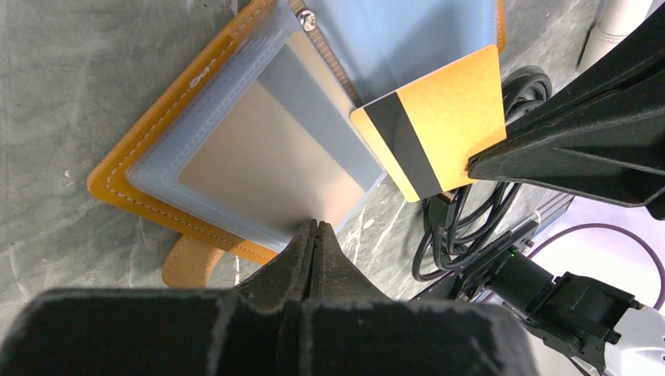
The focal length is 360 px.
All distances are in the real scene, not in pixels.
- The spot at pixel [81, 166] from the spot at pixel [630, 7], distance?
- ~34.4 cm.
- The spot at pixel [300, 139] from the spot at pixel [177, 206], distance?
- ~4.4 cm.
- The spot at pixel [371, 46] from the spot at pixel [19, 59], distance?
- ~9.6 cm.
